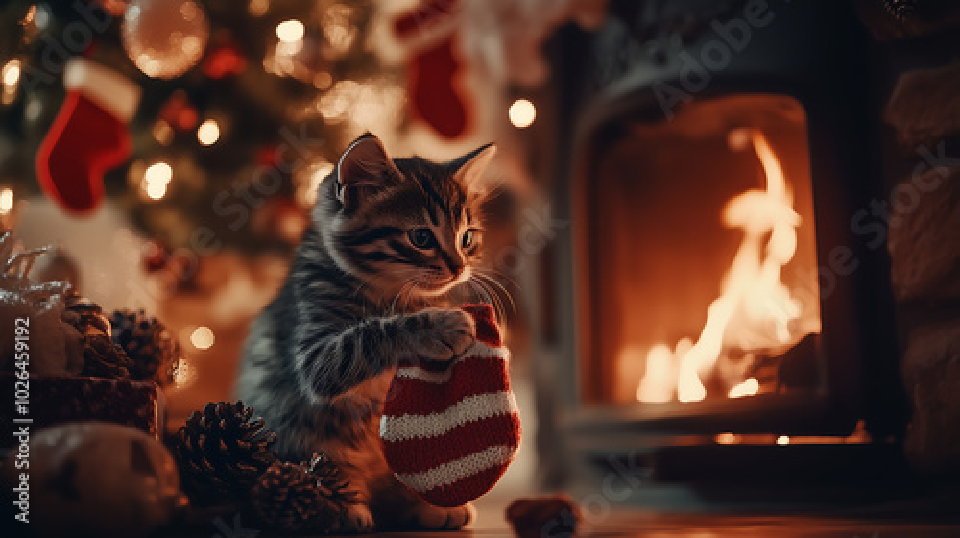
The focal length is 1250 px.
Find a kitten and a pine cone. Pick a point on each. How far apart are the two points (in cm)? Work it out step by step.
Kitten: at (365, 316), depth ≈ 75.9 cm
Pine cone: at (223, 452), depth ≈ 76.7 cm
Gap in the image plane ≈ 12.1 cm
Depth gap = 76.7 - 75.9 = 0.8 cm
Total distance = sqrt(gap in the image plane^2 + depth gap^2) = sqrt(12.1^2 + 0.8^2) = 12.1 cm
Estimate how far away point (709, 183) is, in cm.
106.3
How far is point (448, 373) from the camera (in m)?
0.74
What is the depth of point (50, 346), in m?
0.73
